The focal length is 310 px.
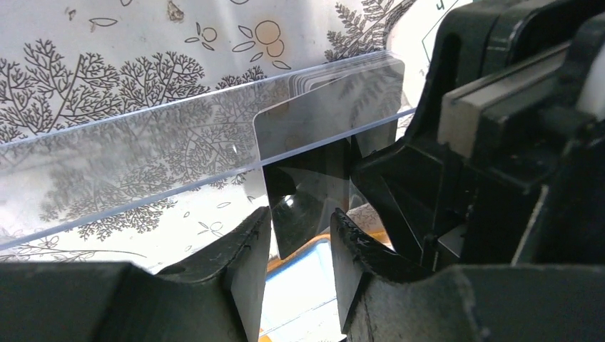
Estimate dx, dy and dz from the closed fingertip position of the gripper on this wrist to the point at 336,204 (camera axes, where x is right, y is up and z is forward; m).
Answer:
(0.023, 0.000, 0.048)

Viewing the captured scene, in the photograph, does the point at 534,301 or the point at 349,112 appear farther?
the point at 349,112

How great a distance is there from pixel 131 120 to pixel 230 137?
0.04 m

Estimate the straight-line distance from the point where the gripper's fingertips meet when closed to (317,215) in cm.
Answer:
5.0

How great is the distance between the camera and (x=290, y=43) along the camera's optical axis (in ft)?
0.45

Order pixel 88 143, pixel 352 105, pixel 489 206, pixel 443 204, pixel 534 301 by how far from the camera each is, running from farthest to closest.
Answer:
pixel 352 105 → pixel 88 143 → pixel 443 204 → pixel 489 206 → pixel 534 301

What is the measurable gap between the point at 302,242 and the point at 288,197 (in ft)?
0.15

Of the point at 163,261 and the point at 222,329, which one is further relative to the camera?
the point at 163,261

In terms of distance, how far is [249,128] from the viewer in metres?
0.15

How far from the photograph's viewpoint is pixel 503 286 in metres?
0.03

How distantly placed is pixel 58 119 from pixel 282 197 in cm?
10.7

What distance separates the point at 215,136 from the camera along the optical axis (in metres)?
0.14

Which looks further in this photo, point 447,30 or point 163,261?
point 163,261

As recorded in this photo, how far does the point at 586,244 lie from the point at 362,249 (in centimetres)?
5.0

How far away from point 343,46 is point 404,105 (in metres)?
0.06

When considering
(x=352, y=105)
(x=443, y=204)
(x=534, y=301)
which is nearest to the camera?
(x=534, y=301)

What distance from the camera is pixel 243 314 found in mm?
79

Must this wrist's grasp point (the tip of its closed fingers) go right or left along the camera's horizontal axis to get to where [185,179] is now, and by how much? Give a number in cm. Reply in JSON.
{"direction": "left", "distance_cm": 5.6}

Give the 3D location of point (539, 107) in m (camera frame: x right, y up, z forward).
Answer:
(0.035, 0.010, 0.045)

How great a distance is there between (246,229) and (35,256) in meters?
0.11

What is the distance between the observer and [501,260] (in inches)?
2.41

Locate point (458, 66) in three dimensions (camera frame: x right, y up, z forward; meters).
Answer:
(0.034, 0.024, 0.067)

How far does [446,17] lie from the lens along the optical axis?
6.2 centimetres

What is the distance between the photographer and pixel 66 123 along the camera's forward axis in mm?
116

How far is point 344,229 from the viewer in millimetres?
109

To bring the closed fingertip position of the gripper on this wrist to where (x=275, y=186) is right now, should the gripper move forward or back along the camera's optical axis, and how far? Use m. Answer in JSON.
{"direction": "forward", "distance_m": 0.021}

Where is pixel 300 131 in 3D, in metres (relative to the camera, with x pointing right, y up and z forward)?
(-0.002, 0.022, 0.156)
